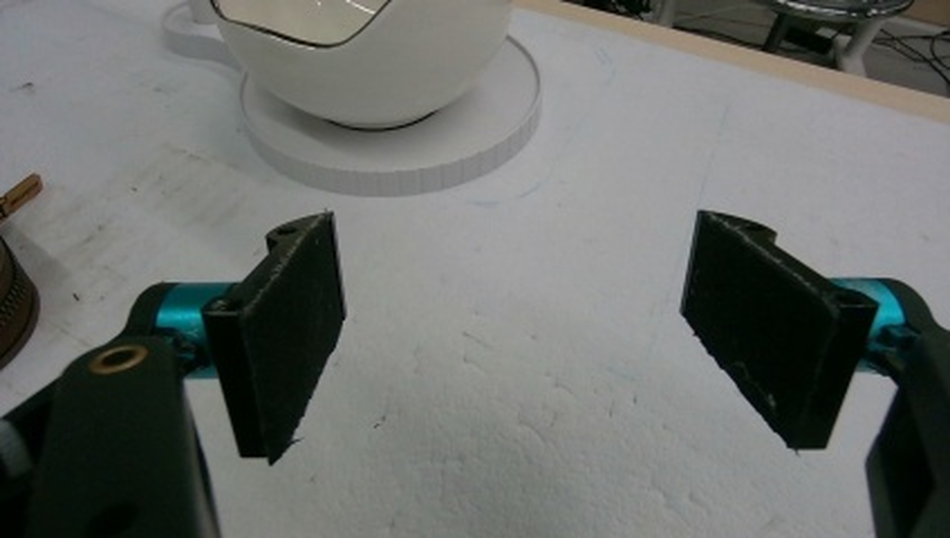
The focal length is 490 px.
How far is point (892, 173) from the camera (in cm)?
25.0
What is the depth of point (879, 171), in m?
0.25
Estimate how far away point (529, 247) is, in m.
0.21
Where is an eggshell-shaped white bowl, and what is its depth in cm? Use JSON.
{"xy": [370, 68], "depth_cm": 18.9}
